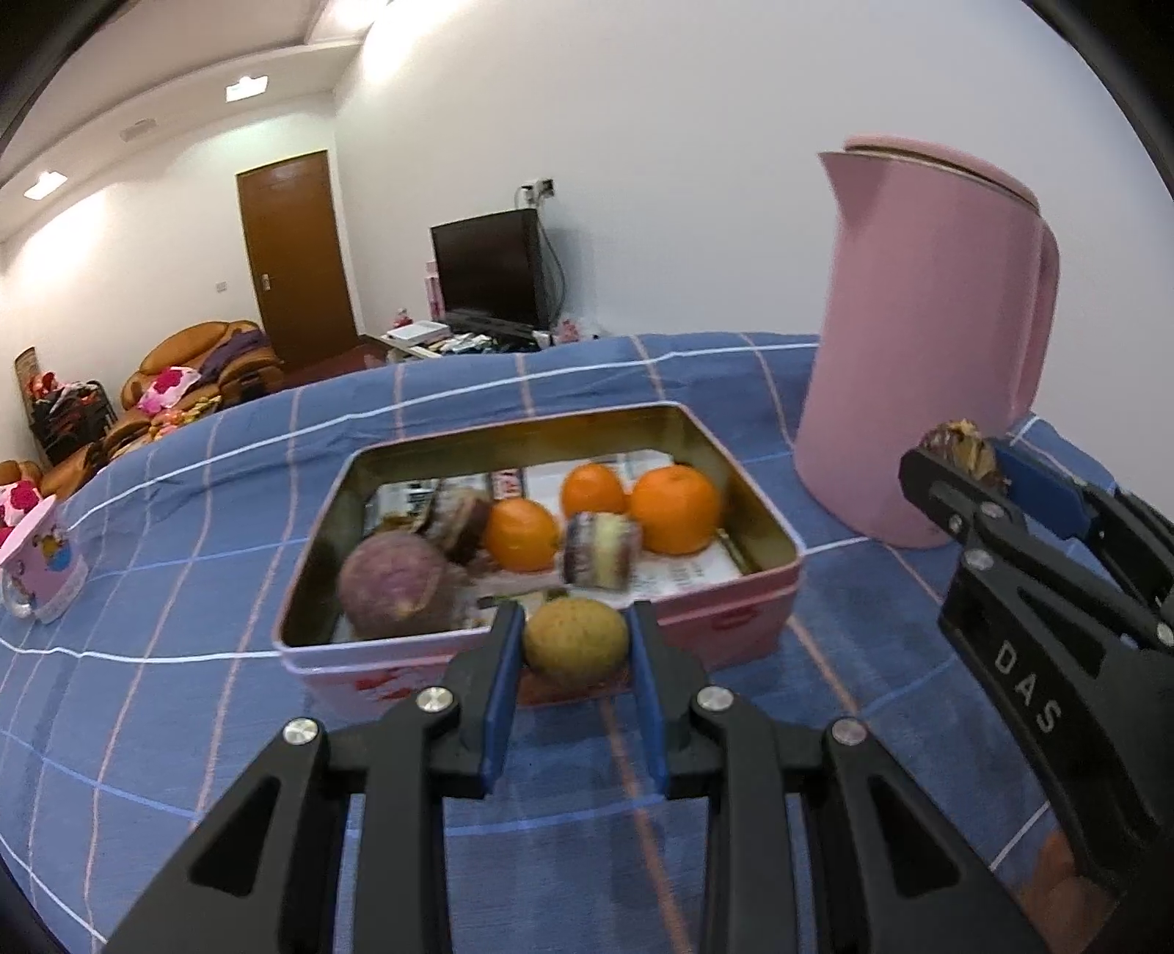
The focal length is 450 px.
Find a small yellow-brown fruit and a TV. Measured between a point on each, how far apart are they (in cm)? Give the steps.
Small yellow-brown fruit: at (577, 641), depth ≈ 10.0 cm
TV: at (489, 268), depth ≈ 153.5 cm
Offset across the image ≈ 97.9 cm
Depth offset = 153.5 − 10.0 = 143.5 cm
Total distance = √(offset across the image² + depth offset²) = √(97.9² + 143.5²) = 173.7 cm
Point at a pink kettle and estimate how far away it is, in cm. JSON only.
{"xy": [925, 338], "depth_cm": 15.0}
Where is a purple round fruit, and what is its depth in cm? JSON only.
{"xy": [393, 584], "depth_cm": 15.6}
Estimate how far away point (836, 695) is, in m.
0.142
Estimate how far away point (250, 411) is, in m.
0.291
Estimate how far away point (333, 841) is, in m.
0.050
